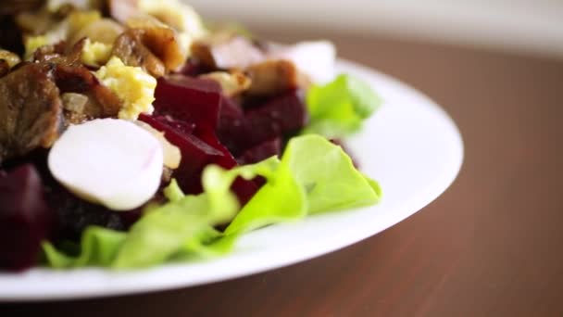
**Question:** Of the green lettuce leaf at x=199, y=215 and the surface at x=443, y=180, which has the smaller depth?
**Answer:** the green lettuce leaf at x=199, y=215

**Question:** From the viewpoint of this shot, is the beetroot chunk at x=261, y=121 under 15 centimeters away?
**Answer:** no

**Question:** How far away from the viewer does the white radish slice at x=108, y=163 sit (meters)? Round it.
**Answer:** 0.28 meters

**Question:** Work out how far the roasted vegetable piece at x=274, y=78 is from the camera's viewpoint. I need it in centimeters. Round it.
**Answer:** 37 centimeters

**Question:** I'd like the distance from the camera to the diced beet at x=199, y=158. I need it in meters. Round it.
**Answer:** 0.31 meters

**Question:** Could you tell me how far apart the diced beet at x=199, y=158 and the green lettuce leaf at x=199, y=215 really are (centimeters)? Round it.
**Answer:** 3 centimeters

